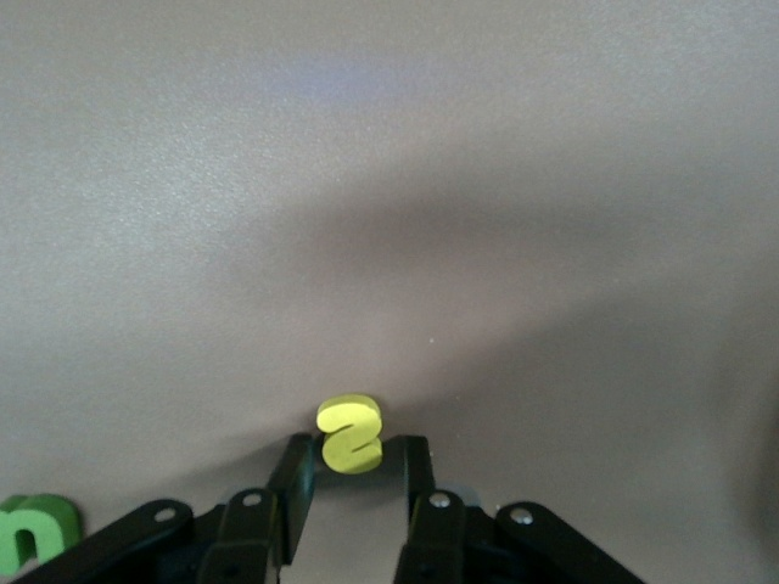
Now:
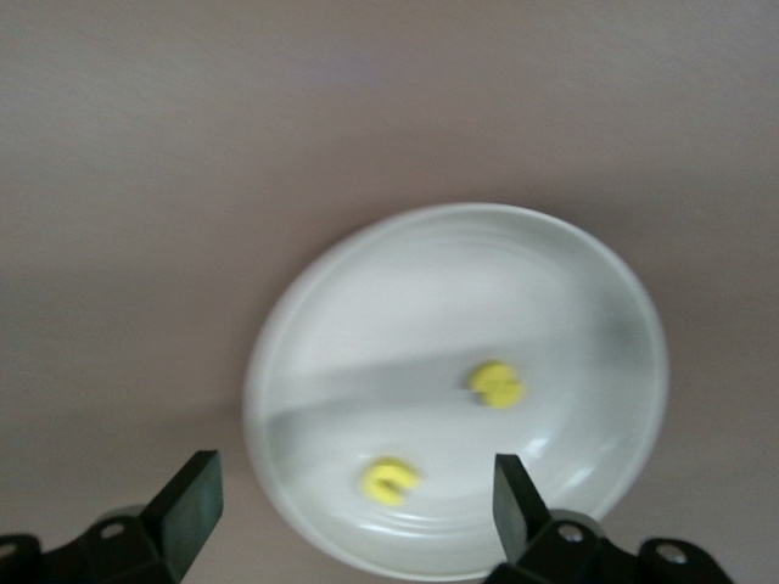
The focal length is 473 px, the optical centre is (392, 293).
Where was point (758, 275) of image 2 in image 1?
out of view
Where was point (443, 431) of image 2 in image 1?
out of view
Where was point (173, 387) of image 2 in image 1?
[680, 491]
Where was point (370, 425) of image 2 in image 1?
out of view
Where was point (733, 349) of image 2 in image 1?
out of view
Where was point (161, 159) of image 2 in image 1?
[680, 177]
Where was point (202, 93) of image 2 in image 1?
[740, 72]
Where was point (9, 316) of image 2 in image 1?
[472, 430]
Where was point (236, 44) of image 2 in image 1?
out of view
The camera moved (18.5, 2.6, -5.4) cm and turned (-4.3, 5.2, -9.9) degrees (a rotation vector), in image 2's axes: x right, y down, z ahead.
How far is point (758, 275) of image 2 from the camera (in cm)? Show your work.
Same point in image 1: out of view, so can't triangulate
Depth by eye ≈ 24.6 cm
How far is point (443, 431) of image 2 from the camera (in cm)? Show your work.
Same point in image 1: out of view, so can't triangulate
Depth by eye ≈ 24.9 cm
